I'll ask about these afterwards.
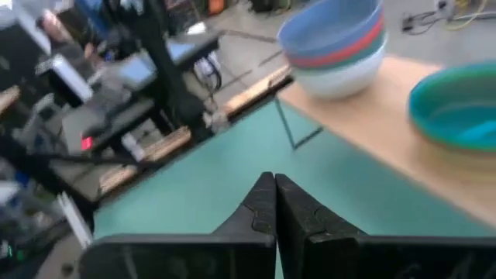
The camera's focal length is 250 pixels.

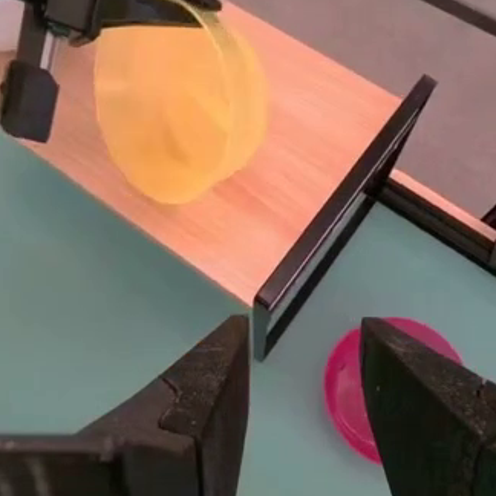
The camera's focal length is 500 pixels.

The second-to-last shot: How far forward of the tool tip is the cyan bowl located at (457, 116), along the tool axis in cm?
18.2

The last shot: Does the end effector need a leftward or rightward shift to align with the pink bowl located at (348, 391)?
right

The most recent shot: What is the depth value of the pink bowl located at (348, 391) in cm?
43.4

